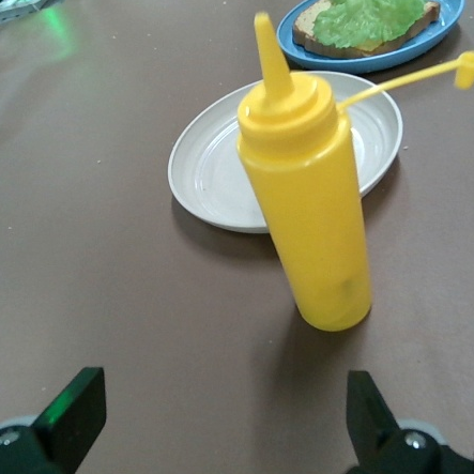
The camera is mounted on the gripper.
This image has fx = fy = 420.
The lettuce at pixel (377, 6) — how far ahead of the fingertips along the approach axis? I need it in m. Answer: ~0.289 m
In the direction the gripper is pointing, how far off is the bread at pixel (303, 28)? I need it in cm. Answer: ~34.1 cm
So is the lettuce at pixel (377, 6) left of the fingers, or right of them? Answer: right
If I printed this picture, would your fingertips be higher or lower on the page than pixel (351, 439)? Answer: higher
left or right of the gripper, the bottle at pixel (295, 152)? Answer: right
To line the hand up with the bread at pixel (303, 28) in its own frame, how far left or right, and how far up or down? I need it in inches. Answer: right by 2.6 in; up by 9.9 in
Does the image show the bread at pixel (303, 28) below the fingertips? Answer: no
